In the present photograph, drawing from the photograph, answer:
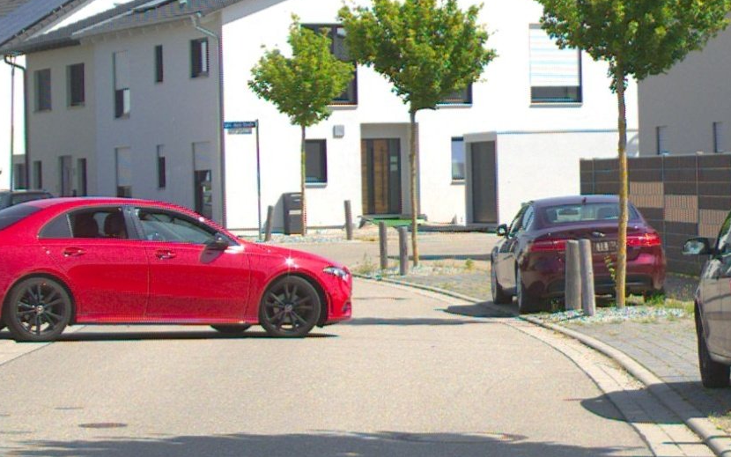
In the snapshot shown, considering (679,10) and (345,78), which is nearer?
(679,10)

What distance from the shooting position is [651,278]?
35.0 m

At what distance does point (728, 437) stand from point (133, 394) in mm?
5590

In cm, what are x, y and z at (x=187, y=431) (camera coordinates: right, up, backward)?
(-105, -119, -1787)

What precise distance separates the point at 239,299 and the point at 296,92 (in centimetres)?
4330

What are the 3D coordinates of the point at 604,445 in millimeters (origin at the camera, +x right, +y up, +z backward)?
(1343, -1209, -16896)

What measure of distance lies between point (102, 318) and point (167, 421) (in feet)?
36.9

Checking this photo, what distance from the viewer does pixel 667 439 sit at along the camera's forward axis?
17.3 metres

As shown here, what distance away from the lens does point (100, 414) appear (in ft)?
63.4

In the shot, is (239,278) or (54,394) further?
(239,278)

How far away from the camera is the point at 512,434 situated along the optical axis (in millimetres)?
17656

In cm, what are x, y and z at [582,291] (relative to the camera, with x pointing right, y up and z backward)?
(269, -79, -3741)

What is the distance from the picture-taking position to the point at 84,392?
21.2m

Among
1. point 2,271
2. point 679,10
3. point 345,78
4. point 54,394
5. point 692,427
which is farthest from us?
point 345,78

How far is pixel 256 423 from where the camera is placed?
1858cm

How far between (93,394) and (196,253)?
9.04m

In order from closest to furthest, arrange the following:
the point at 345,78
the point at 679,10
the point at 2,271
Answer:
the point at 2,271, the point at 679,10, the point at 345,78

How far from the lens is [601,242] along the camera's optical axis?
35811 mm

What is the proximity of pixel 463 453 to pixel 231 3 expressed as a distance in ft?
209

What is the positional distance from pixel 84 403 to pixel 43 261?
9.30 meters

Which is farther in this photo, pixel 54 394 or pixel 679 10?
pixel 679 10

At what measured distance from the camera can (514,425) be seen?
18.6 metres

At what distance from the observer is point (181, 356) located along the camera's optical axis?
26.2 metres
